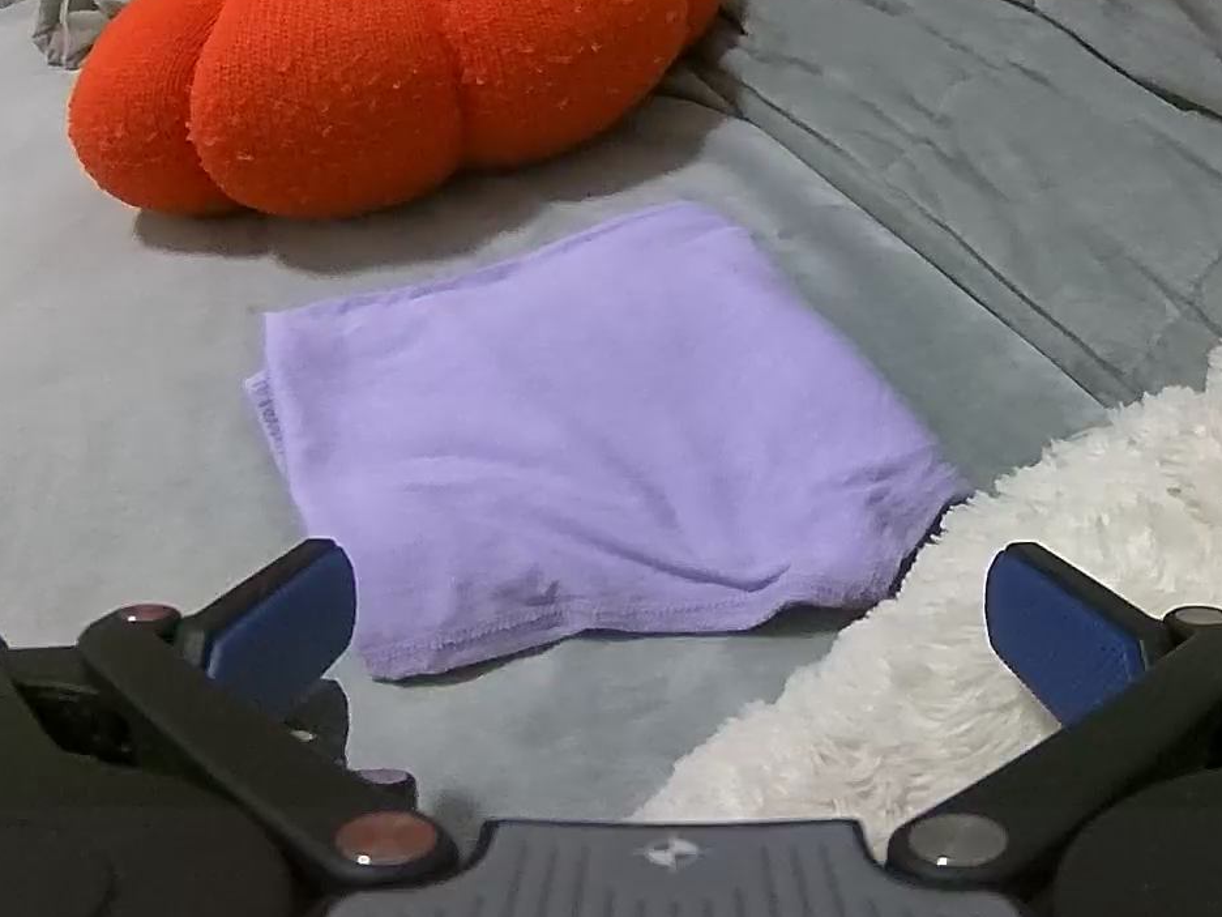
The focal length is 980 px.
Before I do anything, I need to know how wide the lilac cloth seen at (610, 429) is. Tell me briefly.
178 millimetres wide.

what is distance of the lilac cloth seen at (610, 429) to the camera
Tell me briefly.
Approximately 299 millimetres.

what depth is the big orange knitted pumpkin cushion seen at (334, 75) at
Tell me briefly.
Estimated at 376 millimetres.

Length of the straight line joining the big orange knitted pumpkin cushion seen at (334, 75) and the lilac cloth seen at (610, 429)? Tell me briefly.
Around 195 millimetres, point to point.

